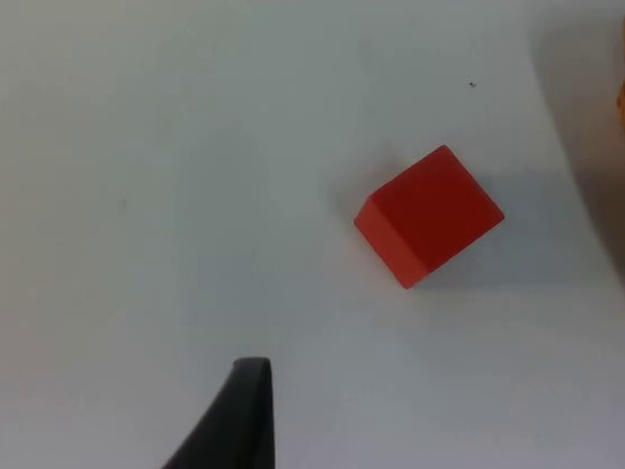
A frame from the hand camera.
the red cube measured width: 6.4 centimeters
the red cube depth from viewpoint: 33.3 centimeters
